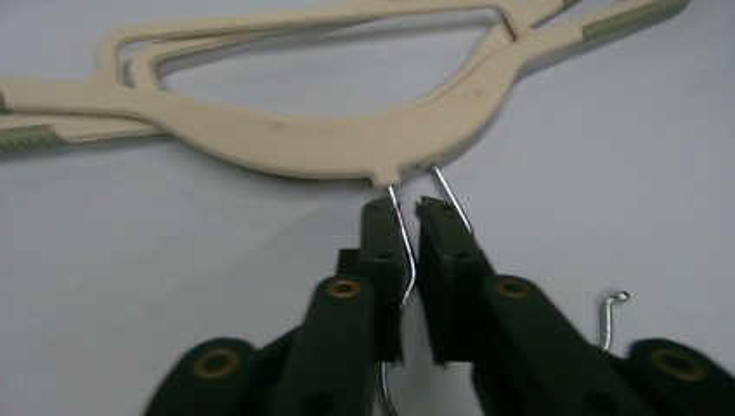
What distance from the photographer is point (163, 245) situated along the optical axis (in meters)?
0.10

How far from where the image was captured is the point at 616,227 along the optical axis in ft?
0.41

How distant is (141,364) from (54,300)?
0.03 m

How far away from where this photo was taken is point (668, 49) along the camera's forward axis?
17.0cm

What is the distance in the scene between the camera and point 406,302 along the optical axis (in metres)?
0.09

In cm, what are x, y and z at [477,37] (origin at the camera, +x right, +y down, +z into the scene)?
(4.6, -7.2, 15.7)

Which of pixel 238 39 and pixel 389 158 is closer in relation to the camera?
pixel 389 158

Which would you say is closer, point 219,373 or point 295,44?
point 219,373

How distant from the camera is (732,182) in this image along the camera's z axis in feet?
0.46

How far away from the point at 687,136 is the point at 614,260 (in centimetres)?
7.2

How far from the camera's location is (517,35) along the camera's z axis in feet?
0.50

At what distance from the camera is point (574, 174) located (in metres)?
0.13

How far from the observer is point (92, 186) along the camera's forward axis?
10.9 cm

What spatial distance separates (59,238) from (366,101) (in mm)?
101

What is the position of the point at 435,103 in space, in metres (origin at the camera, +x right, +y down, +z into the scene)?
(0.021, -0.032, 0.114)

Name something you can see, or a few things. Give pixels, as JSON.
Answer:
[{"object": "hanger", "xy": [286, 144]}]

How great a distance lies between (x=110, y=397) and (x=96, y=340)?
0.047 ft

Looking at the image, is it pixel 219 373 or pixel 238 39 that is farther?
pixel 238 39
